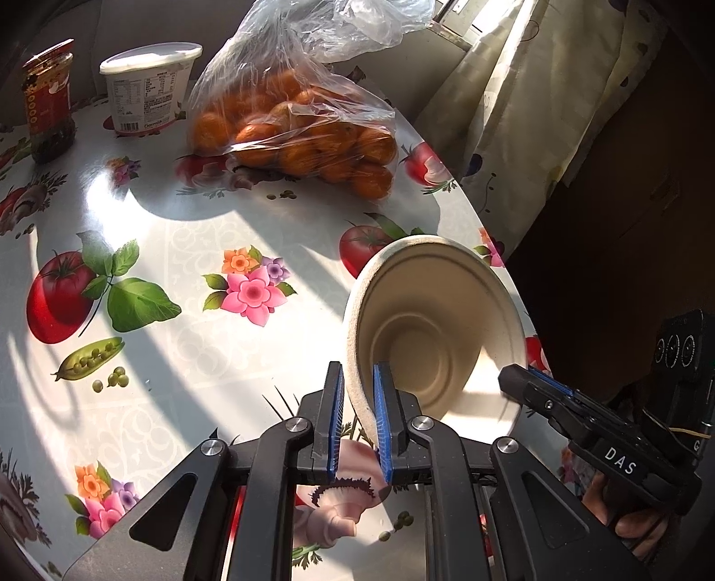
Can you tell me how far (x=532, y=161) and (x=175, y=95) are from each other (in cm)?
48.3

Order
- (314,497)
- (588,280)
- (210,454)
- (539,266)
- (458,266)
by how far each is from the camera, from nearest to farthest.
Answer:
(210,454) → (314,497) → (458,266) → (588,280) → (539,266)

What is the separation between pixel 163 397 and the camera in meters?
0.11

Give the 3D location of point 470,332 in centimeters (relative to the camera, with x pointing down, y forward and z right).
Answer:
(3.0, 18.4, 8.1)

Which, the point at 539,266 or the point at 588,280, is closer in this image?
the point at 588,280

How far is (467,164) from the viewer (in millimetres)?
384

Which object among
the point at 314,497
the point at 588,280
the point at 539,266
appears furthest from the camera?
the point at 539,266

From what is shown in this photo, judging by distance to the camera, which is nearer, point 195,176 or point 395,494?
point 395,494

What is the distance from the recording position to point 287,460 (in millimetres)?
63

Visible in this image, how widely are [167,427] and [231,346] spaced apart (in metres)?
0.06

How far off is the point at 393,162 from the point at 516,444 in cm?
24.3

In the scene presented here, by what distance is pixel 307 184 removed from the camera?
237 millimetres

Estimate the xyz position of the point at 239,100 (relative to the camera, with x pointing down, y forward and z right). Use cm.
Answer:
(-16.6, 18.2, -10.1)

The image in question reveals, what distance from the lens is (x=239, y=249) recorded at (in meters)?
0.17

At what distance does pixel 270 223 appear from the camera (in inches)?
7.72

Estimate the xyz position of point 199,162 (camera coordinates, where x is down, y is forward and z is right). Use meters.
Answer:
(-0.117, 0.201, -0.142)

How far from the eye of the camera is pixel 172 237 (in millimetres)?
156

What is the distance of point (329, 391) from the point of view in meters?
0.10

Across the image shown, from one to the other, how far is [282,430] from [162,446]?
86 millimetres

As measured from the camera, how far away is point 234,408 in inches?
4.90

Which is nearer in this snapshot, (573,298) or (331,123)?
(331,123)

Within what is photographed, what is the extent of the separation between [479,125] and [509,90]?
0.09m

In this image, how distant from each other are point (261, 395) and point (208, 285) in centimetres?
7.4
